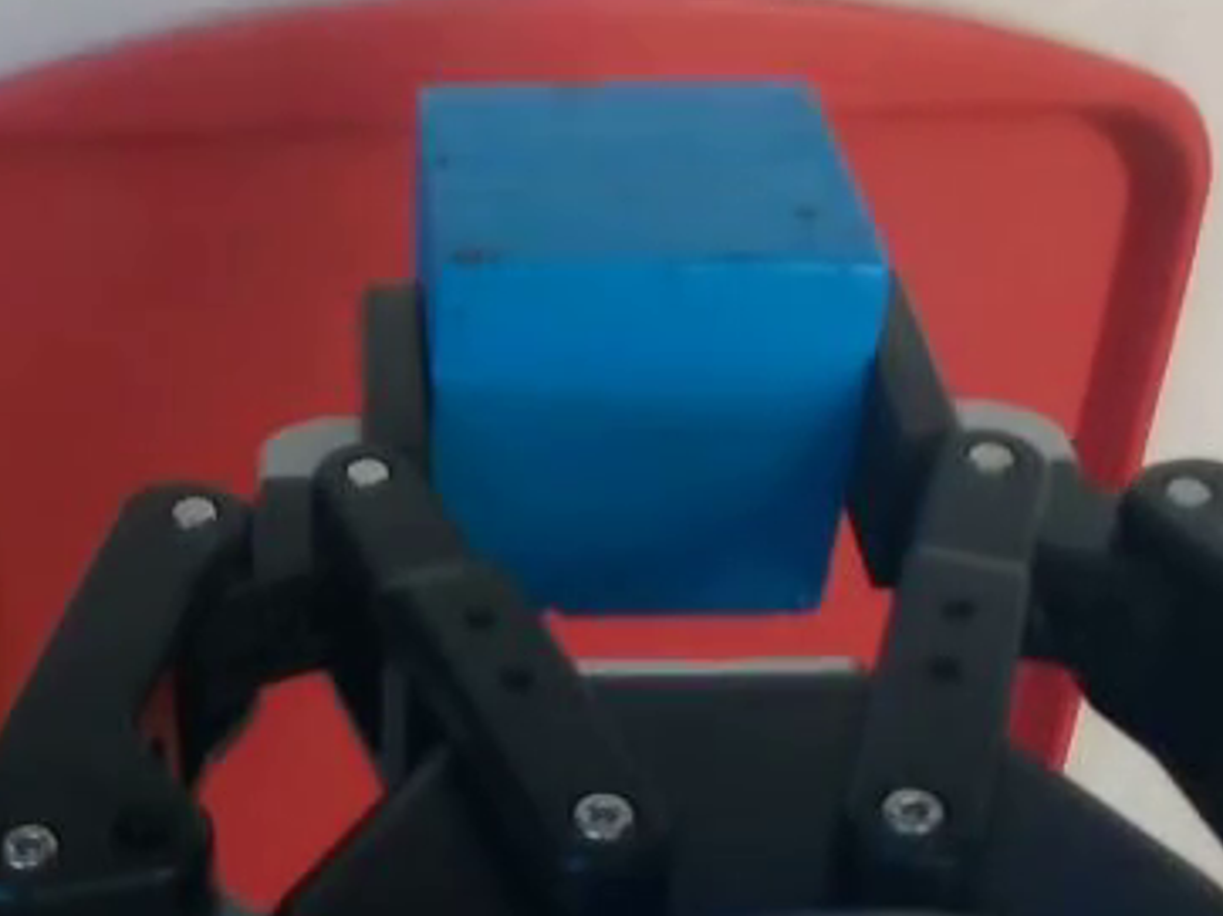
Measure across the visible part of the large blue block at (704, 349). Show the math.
Physical size: about 4.3 cm
Opposite edges: (427, 349), (876, 349)
Apparent size = 876 - 427 = 449 px
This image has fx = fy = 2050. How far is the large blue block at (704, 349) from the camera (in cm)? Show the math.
Distance = focal length * physical size / apparent size = 2050 * 4.3 / 449 = 19.6 cm
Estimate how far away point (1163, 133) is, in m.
0.39
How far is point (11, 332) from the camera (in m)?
0.43
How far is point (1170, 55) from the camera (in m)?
0.40
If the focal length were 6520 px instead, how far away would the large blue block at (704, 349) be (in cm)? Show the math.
Distance = focal length * physical size / apparent size = 6520 * 4.3 / 449 = 62.4 cm
